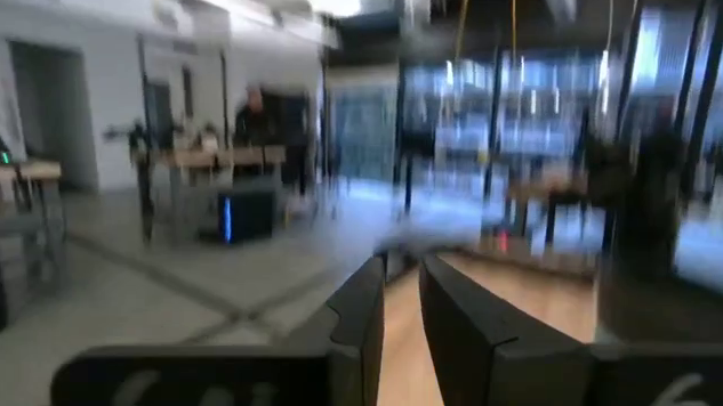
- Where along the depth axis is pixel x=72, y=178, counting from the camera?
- Pixel x=72, y=178 sits about 475 centimetres away.
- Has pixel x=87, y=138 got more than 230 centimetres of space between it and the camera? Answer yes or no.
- yes
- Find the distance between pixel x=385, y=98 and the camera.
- Looks like 487 centimetres.
